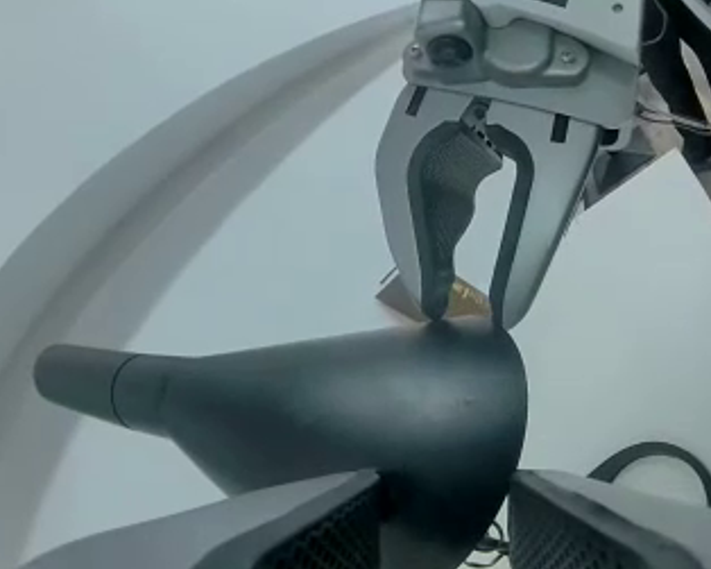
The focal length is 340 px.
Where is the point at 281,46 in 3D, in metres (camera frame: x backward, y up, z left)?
(-0.798, 0.600, 0.211)

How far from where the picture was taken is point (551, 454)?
363 mm

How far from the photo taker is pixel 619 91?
0.10 meters

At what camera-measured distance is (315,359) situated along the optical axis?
13.9 cm

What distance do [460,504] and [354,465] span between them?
1.59 inches

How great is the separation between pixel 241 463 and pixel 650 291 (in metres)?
0.47

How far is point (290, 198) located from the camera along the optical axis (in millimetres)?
788

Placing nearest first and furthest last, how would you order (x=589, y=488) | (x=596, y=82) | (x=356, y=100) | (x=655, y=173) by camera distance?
(x=589, y=488), (x=596, y=82), (x=655, y=173), (x=356, y=100)

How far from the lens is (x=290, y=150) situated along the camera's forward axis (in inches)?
33.87

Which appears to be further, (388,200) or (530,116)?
(388,200)

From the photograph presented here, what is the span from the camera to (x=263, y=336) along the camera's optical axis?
2.005ft

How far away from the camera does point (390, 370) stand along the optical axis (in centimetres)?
12.3

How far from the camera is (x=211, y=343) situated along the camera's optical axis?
0.57 meters

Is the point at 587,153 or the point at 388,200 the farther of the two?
the point at 388,200

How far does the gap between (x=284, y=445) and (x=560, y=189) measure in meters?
0.15

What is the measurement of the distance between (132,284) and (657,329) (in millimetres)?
789

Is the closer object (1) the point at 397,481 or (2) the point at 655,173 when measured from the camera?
(1) the point at 397,481

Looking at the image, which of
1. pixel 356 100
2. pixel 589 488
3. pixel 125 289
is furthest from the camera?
pixel 356 100

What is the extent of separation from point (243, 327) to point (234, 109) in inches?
20.53

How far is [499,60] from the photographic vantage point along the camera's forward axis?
0.12m

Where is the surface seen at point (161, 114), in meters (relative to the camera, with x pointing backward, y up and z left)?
(-0.557, 0.292, 0.347)

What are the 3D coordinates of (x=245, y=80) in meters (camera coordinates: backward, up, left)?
(-0.729, 0.456, 0.263)
